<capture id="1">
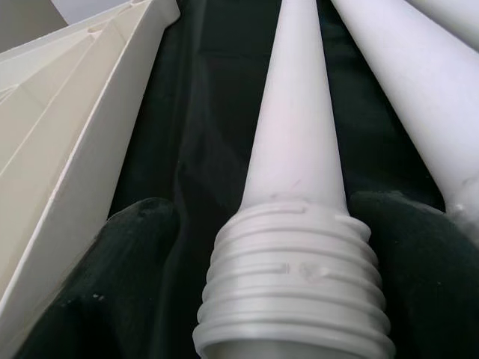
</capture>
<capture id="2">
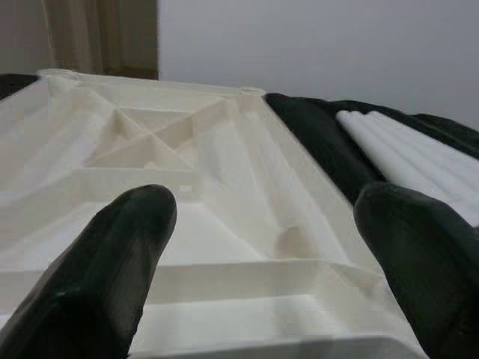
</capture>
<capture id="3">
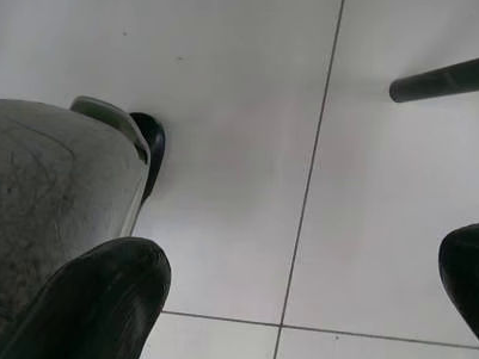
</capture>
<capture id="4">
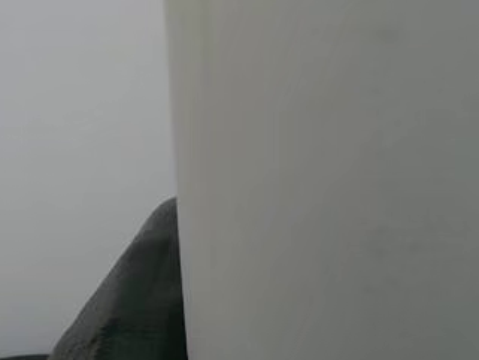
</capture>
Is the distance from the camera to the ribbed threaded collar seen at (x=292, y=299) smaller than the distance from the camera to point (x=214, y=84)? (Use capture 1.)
Yes.
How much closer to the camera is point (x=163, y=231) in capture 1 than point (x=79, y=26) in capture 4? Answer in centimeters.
44.5 centimetres.
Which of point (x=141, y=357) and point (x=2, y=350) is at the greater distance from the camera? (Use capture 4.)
Point (x=2, y=350).
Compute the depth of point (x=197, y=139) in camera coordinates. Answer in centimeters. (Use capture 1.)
17.8 centimetres.
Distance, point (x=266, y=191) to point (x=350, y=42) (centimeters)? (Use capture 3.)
21.5 centimetres.
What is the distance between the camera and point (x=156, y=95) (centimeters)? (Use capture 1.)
24.7 centimetres.
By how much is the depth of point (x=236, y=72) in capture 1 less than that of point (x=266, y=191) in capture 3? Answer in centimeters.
38.4 centimetres.
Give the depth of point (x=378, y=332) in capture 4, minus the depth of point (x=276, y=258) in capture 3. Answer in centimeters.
-55.6 centimetres.
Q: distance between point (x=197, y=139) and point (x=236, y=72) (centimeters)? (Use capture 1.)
7.5 centimetres.
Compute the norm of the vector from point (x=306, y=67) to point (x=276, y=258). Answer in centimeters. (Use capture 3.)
24.2 centimetres.
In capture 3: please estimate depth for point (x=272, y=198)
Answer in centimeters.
60.9 centimetres.
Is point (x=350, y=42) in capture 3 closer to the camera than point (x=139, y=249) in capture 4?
No.
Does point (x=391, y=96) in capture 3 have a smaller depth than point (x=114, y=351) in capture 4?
No.
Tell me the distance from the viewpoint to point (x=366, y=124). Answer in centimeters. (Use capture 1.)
15.3 centimetres.
